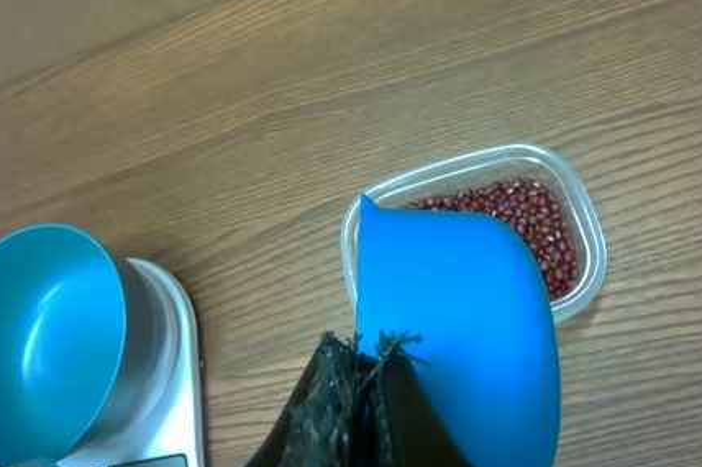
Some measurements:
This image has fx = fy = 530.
Centering the tool tip on the empty bowl at (x=18, y=341) calls for a sideways translation of 28.7 centimetres to the left.
Right now, the scoop at (x=453, y=325) is 1.8 centimetres from the gripper tips.
The axial distance from the jaws to the scale at (x=174, y=358) is 23.9 centimetres.
The tub at (x=594, y=251) is at a depth of 31.6 centimetres.
